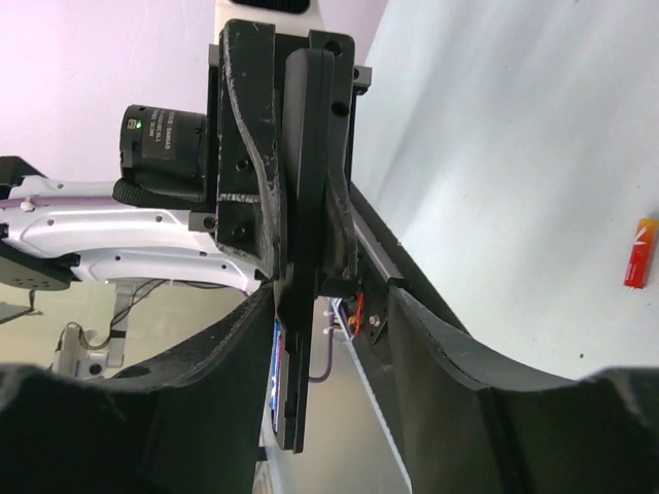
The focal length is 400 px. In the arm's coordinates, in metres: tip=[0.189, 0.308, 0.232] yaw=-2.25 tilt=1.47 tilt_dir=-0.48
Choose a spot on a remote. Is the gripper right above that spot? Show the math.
Remote: at (309, 237)
Spot straight below the gripper: (330, 295)
Error right in the picture ≈ 0.018 m (measured parallel to the ground, though from here the point appears left of the landing spot)
Error up in the picture ≈ 0.012 m
Picture right, in the arm's axes = (cos(yaw), sin(yaw)) = (cos(-2.25), sin(-2.25)) = (-0.628, -0.778)
Picture up, in the arm's axes = (-sin(yaw), cos(yaw)) = (0.778, -0.628)
Move = error right · picture right + error up · picture up = 0.018 · (-0.628, -0.778) + 0.012 · (0.778, -0.628) = (-0.002, -0.022) m
Goal = tip + move = (0.189, 0.308) + (-0.002, -0.022) = (0.187, 0.286) m
Distance to move = √((-0.002)² + (-0.022)²) = 0.022 m
Lined up (within 0.02 m)? 0.022 ≥ 0.02, so no
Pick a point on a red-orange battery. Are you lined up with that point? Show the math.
Red-orange battery: at (639, 253)
Spot straight below the gripper: (330, 295)
Error right in the picture ≈ 0.014 m
Error up in the picture ≈ 0.054 m
Picture right, in the arm's axes = (cos(yaw), sin(yaw)) = (cos(-2.25), sin(-2.25)) = (-0.628, -0.778)
Picture up, in the arm's axes = (-sin(yaw), cos(yaw)) = (0.778, -0.628)
Move = error right · picture right + error up · picture up = 0.014 · (-0.628, -0.778) + 0.054 · (0.778, -0.628) = (0.033, -0.045) m
Goal = tip + move = (0.189, 0.308) + (0.033, -0.045) = (0.222, 0.263) m
Distance to move = √(0.033² + (-0.045)²) = 0.056 m
Lined up (within 0.02 m)? 0.056 ≥ 0.02, so no
